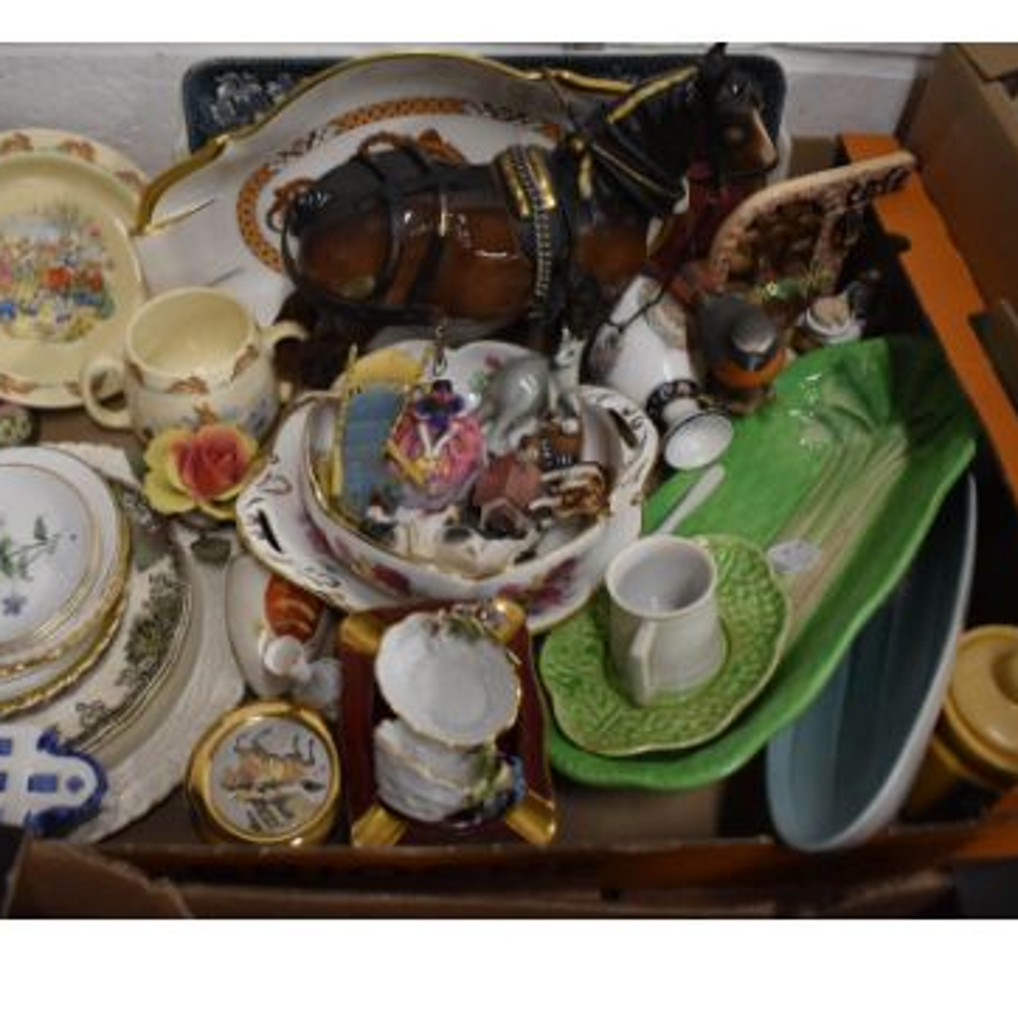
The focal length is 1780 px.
Prompt: From the brown shire horse at pixel (516, 215), how far is the floral decorated bowl at pixel (473, 552)?
Response: ~17.8 cm.

Prompt: What's the distance to the floral rimmed plate at pixel (94, 715) from the camera position?
Response: ~89.6 cm.

Prompt: Tell me how far it is between the floral rimmed plate at pixel (94, 715) and the patterned bone china plate at pixel (321, 136).
Response: ~34.7 cm.

Prompt: From this vantage point, how far off is the floral decorated bowl at pixel (473, 552)?
Response: ~89.5 cm.

Prompt: Guess how far the green majolica leaf dish at pixel (816, 524) is from the lens.
Response: ~96.0 cm.

